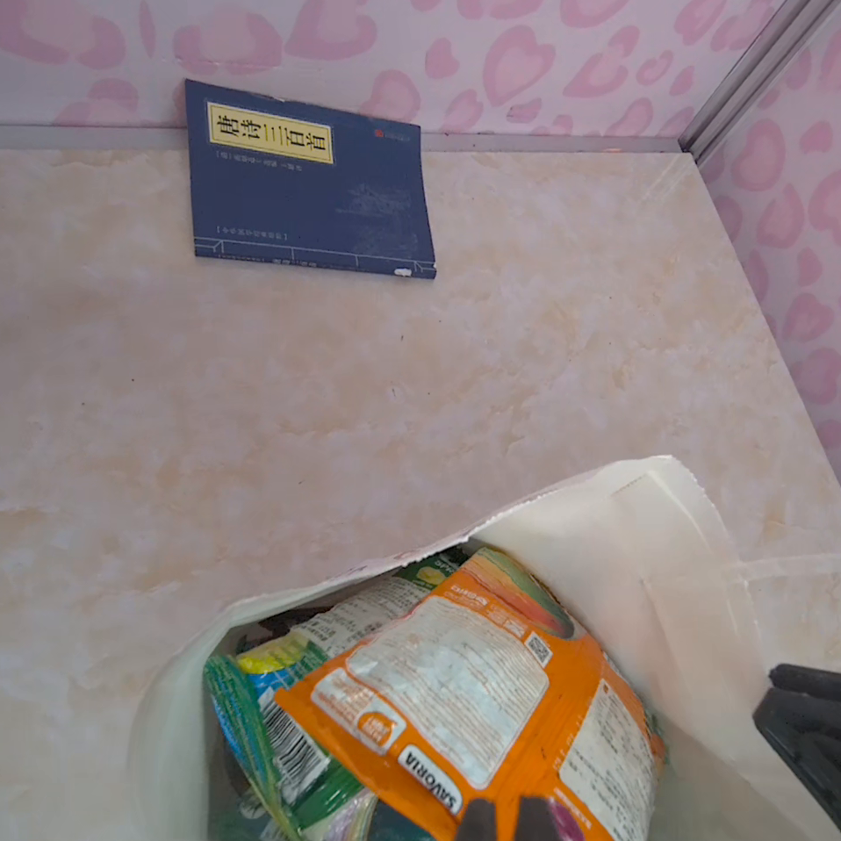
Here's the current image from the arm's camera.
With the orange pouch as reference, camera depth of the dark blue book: farther.
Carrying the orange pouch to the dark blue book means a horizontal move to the left in the frame.
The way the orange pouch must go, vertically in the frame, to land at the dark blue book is up.
